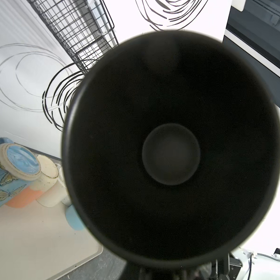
Prompt: How far into the scene is point x=49, y=197, counting from the camera in inches?
Response: 18.5 inches

Prompt: I'm trying to figure out how much farther back point x=47, y=147 is than point x=116, y=35. Any idea in inches?
Response: 7.4 inches

Prompt: Is point x=32, y=127 further away from the camera than point x=143, y=244?
Response: yes

Prompt: which of point x=53, y=204 and point x=42, y=30 does the camera see from farther away
Response: point x=53, y=204

Prompt: Measure how far point x=143, y=244 and point x=53, y=204 are from each other. I need it in inches.
Response: 19.9 inches

